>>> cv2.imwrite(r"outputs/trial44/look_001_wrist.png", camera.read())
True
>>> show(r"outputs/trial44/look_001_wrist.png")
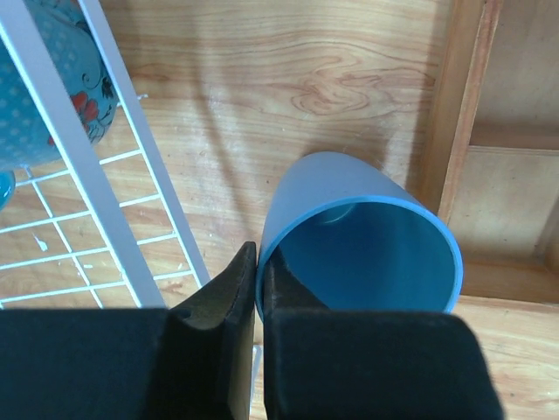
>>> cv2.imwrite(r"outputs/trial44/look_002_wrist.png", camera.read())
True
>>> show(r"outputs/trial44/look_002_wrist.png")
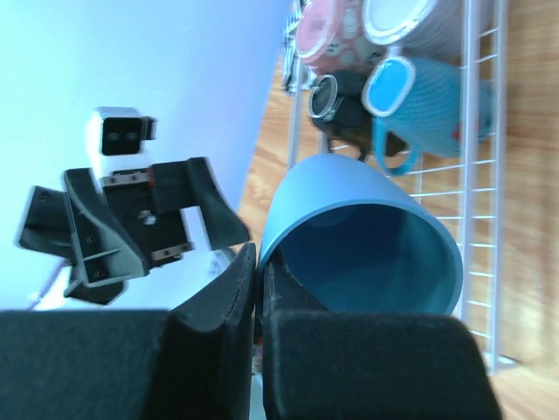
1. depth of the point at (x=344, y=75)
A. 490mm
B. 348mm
B. 348mm
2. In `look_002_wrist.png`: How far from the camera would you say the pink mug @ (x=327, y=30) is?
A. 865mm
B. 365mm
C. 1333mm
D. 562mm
B. 365mm
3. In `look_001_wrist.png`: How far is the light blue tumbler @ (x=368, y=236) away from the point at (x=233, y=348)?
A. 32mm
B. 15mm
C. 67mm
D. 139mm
D. 139mm
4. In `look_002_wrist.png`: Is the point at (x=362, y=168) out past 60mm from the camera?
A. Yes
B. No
A. Yes
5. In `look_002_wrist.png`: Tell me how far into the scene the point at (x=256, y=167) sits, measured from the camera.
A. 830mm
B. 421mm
A. 830mm
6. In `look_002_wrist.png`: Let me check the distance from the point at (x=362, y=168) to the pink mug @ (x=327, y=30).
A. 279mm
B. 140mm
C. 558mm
A. 279mm
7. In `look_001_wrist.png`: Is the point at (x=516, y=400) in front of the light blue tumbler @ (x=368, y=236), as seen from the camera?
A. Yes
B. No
B. No
